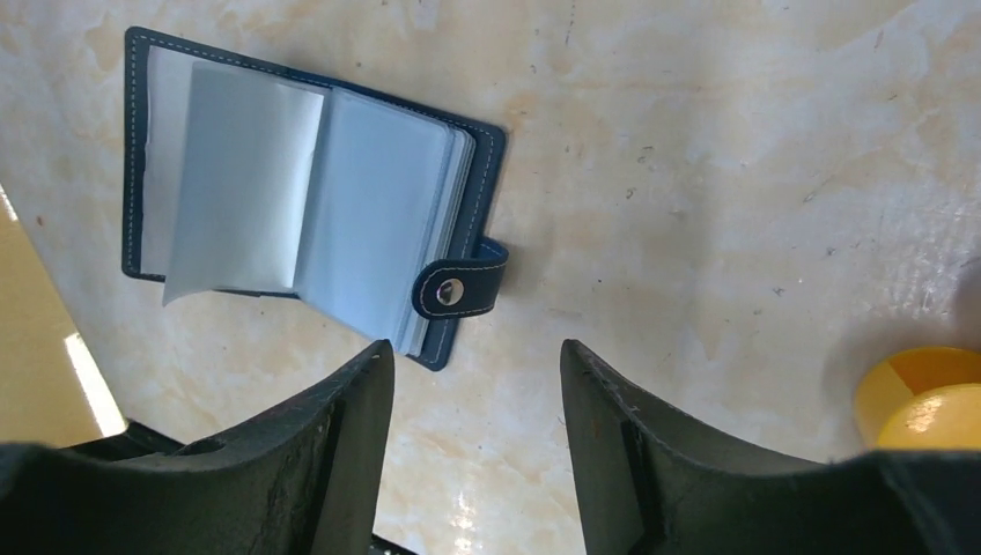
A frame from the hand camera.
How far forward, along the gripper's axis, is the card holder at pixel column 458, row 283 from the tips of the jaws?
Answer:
26 millimeters
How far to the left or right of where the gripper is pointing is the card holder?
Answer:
7 millimeters left
